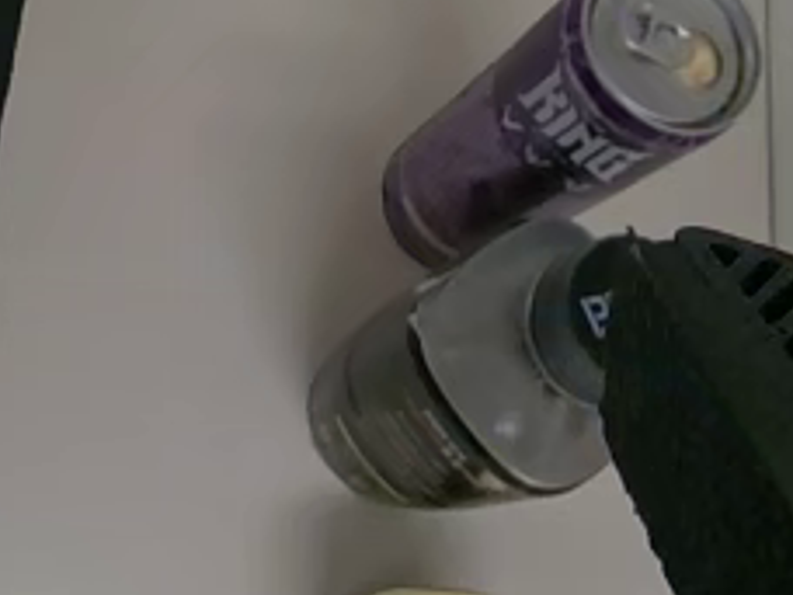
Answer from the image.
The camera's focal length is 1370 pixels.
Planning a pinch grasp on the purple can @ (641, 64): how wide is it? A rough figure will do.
~5 cm
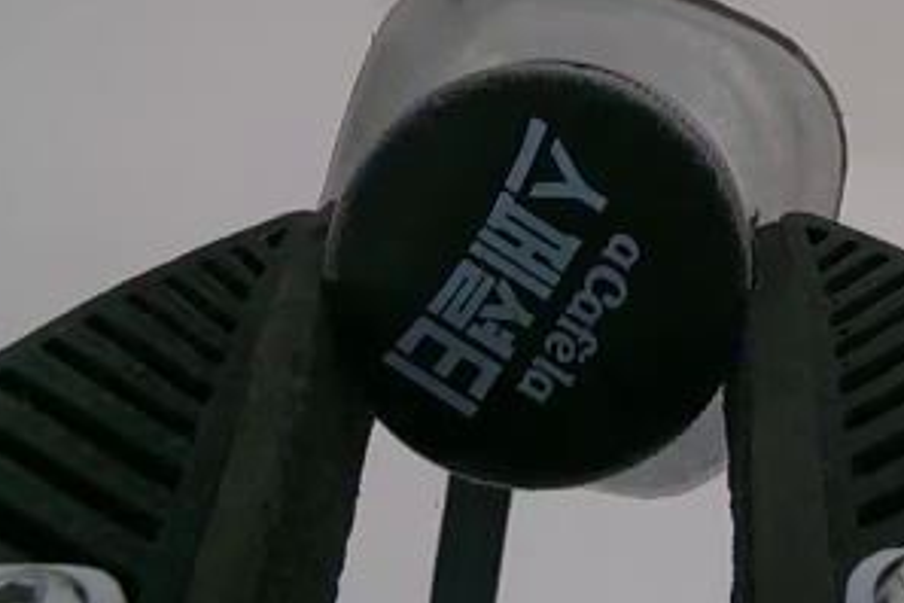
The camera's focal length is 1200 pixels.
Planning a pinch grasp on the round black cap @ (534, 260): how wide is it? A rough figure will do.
~4 cm
